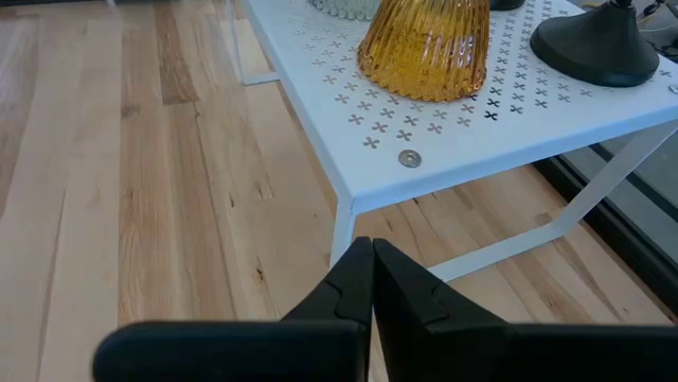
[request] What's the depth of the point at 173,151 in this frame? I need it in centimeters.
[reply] It's roughly 34.1 cm from the lens.
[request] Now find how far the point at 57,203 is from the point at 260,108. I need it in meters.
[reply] About 0.208 m apart.
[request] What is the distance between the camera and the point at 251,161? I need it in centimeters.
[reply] It's about 34.1 cm away.
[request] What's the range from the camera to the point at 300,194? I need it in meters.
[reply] The camera is 0.320 m from the point at 300,194.
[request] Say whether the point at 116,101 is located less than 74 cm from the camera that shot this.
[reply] yes
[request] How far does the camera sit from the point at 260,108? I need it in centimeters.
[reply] The camera is 39.2 cm from the point at 260,108.
